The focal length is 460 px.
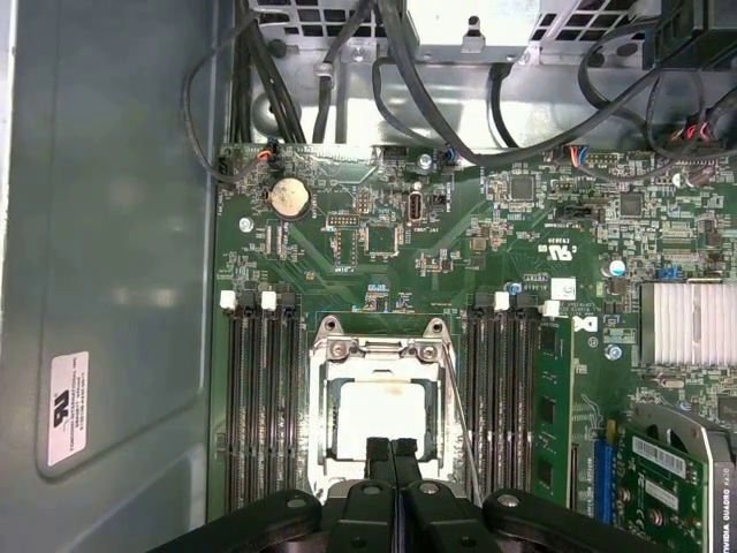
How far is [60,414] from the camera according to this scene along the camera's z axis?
5.03 inches

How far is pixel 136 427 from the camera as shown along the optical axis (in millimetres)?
170

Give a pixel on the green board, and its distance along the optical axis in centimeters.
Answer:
(380, 243), 24.1 centimeters

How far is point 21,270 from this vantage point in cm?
10.7

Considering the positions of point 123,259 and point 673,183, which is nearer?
point 123,259

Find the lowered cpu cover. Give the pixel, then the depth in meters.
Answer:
(375, 358), 0.233 meters

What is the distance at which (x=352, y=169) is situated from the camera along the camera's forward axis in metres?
0.243

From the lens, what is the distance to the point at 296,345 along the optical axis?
0.777 feet

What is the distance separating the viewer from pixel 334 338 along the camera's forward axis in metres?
0.236

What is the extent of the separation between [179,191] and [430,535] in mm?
173

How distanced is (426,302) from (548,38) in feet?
0.521

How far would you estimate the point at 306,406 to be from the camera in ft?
0.780

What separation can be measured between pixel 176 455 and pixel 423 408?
0.388 ft

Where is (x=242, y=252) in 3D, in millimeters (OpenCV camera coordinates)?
(-65, -15, 242)

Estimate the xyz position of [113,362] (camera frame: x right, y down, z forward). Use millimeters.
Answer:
(-86, 27, 154)

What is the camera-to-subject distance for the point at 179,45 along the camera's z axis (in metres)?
0.197

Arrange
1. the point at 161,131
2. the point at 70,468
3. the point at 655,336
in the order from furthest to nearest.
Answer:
1. the point at 655,336
2. the point at 161,131
3. the point at 70,468

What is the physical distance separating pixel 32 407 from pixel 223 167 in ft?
0.496

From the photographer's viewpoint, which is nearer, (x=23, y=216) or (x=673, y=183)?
(x=23, y=216)
